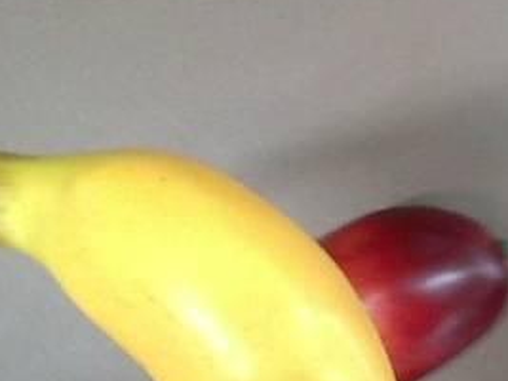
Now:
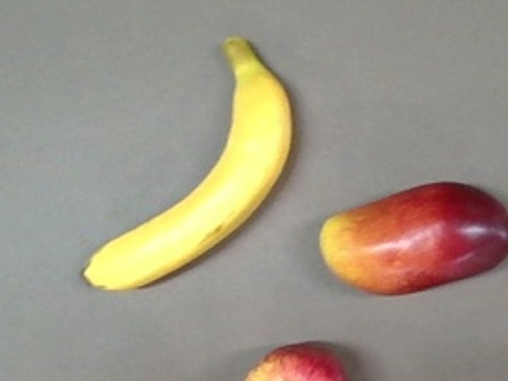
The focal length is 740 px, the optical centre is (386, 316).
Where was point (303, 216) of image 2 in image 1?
hidden
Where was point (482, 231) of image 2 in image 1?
[455, 277]
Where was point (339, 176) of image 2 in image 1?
hidden
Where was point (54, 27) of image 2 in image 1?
out of view
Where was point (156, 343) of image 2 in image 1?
out of view
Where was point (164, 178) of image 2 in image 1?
out of view
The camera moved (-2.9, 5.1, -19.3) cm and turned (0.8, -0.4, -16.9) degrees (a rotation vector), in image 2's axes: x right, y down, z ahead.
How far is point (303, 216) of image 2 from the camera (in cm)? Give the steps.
In image 1: hidden, so can't triangulate
Estimated depth ≈ 50.7 cm
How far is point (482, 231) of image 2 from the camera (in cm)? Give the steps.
In image 1: (455, 277)
Lens distortion: small
Corrected for the turn = (455, 277) rotated by (-0.8, 0.4, 16.9) degrees = (467, 310)
Parallax in y = 310 − 231 = 79 px
Pixels from centre = 310 − 316 = -6 px
Depth = (focal length × move down − pixels from centre × move ahead) ÷ parallax = (740 × 5.1 − (-6) × (-19.3)) ÷ 79 = (3774 − 115.8) ÷ 79 = 3658.2 ÷ 79 = 46.3 cm
